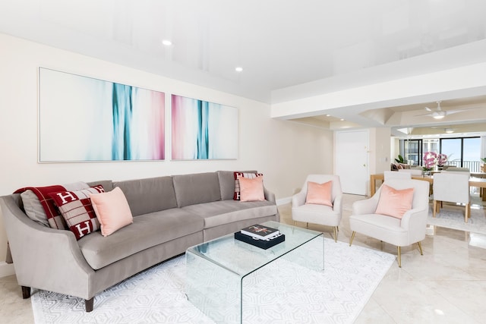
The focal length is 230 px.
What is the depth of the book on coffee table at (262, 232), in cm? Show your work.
Edges: (240, 230), (279, 233)
Physical span: about 38.4 cm
Span in the image = sqrt((279 - 240)^2 + (233 - 230)^2) = 39 px
Distance = focal length * physical span / span in the image = 230 * 38.4 / 39 = 226.5 cm
